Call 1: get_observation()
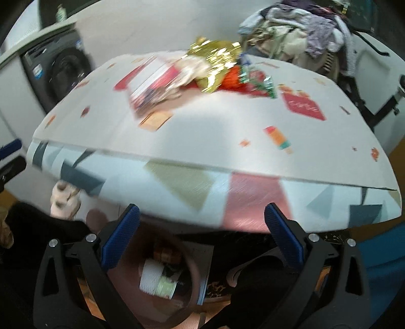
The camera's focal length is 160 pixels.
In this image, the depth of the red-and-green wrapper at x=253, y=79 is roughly 9.9 inches.
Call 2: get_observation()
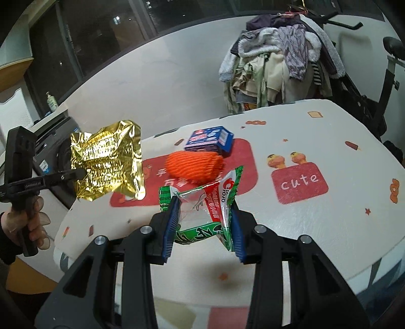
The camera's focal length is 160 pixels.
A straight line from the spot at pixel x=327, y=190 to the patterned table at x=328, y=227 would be 2.6 inches long.
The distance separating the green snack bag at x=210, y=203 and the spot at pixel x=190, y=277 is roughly 5.4 inches.
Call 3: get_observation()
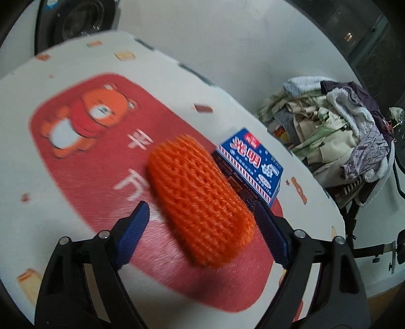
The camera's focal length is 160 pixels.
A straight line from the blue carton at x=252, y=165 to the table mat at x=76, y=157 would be 7.6 inches long.
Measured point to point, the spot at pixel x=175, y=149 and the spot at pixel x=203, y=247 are 3.4 inches apart.
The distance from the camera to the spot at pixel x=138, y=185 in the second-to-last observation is 7.9 inches.
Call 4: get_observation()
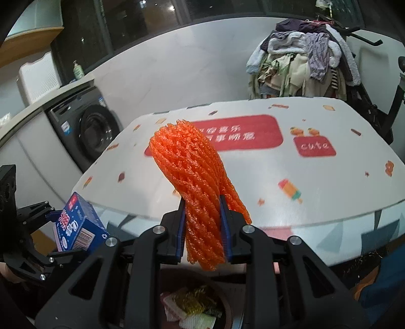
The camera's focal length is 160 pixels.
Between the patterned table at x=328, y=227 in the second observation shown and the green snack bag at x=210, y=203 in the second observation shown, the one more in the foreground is the green snack bag.
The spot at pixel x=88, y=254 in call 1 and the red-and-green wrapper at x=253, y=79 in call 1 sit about 12.6 inches from each other.
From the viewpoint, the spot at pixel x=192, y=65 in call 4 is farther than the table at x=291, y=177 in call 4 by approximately 31.7 inches.
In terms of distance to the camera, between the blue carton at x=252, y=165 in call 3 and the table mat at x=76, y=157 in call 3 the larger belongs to the blue carton.
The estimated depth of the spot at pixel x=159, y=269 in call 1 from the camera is 15.3 inches.
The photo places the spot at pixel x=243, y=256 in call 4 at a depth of 2.4 inches.
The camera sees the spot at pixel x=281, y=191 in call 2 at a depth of 8.9 inches.
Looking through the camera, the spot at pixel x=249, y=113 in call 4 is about 18.2 inches away.
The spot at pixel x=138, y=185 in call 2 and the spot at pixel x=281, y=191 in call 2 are 8.6 inches apart.
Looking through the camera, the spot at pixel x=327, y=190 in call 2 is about 7.4 inches away.
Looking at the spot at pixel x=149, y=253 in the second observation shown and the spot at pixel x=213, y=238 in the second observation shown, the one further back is the spot at pixel x=213, y=238 in the second observation shown.
